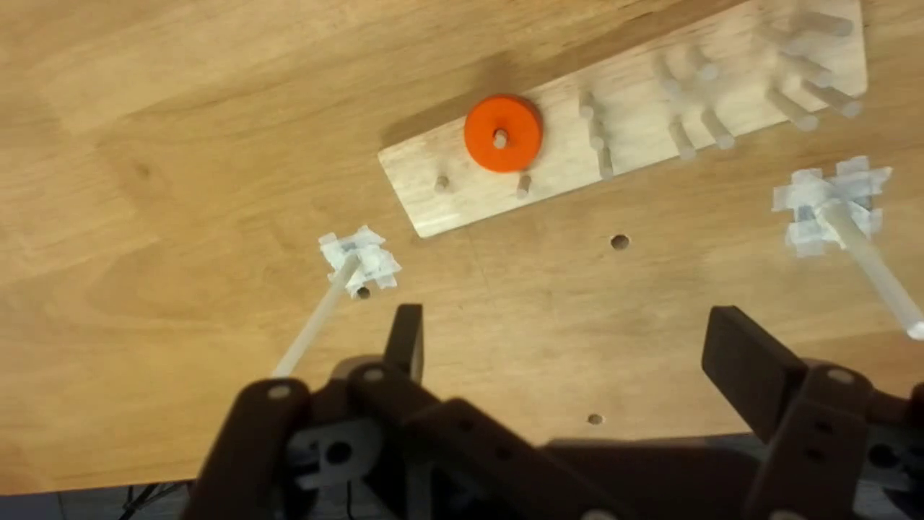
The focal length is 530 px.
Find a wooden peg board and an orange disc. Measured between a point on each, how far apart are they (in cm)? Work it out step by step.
Wooden peg board: at (563, 137), depth ≈ 25.7 cm
Orange disc: at (520, 133), depth ≈ 24.4 cm
Gap across the image ≈ 2.2 cm
Depth gap = 25.7 - 24.4 = 1.3 cm
Straight-line distance = √(gap across the image² + depth gap²) = √(2.2² + 1.3²) = 2.6 cm
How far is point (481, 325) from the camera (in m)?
0.337
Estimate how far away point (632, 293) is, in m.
0.304
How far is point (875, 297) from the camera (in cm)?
27.7
